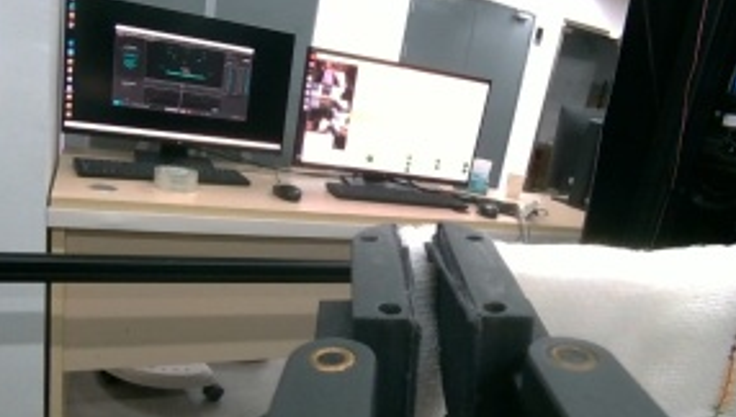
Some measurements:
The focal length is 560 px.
(1) If you measured straight from the point at (258, 348) to the point at (34, 96) with a ruler, what would you get? Use centimetres. Reply in plain English.
Solution: Somewhere around 78 cm.
(2) For this image, determine the depth of the point at (42, 96). Use centimetres. Reply in plain English.
Solution: 106 cm or so.
(3) Report the depth value at the point at (258, 348). Use centimetres. Reply in plain English.
Solution: Somewhere near 144 cm.
(4) Tell me the distance between the point at (111, 387) and the point at (235, 129). Use centimetres. Reply in plain English.
Solution: The distance is about 91 cm.
(5) Estimate the distance between the camera and the point at (168, 45). Use centimetres. Reply in plain English.
Solution: Its depth is about 151 cm.
(6) what depth is the point at (34, 96) at
Use centimetres. Reply in plain English.
Solution: Somewhere near 105 cm.
(7) Find the distance between the point at (732, 24) and the camera. Use centimetres. Reply in plain English.
Solution: Depth: 131 cm.
